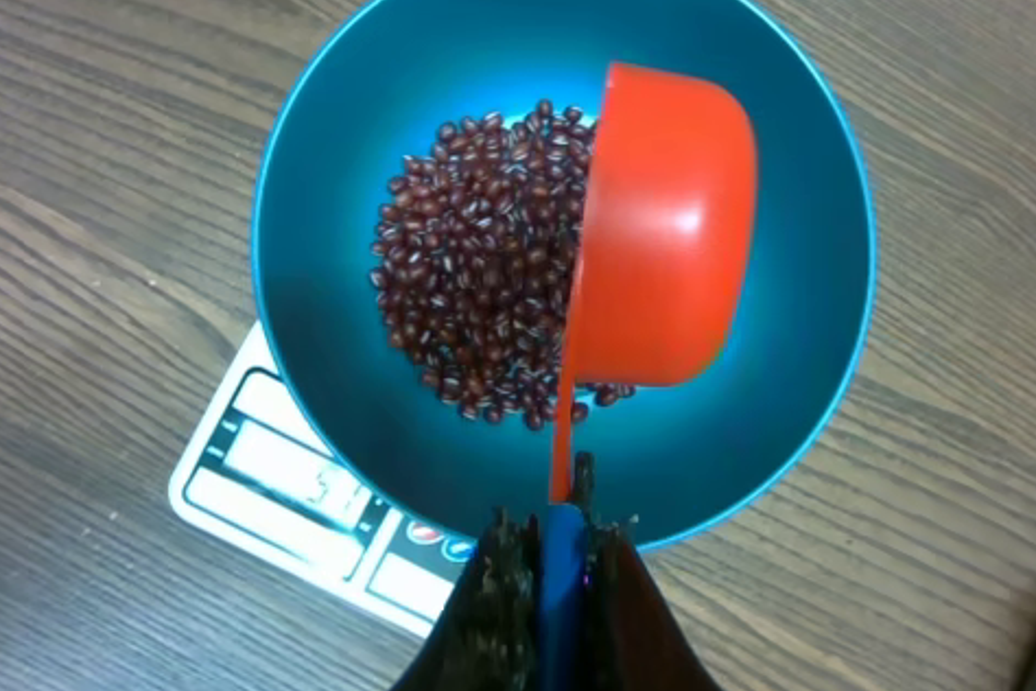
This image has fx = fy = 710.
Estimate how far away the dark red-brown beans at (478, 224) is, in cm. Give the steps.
Real size: about 9.9 cm
Opposite edges: (452, 403), (495, 115)
Apparent size = sqrt((495 - 452)^2 + (403 - 115)^2) = 291 px
Distance from the camera = focal length * real size / apparent size = 710 * 9.9 / 291 = 24.2 cm
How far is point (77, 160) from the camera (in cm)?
26.7
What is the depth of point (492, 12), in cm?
21.0
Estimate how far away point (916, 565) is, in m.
0.304
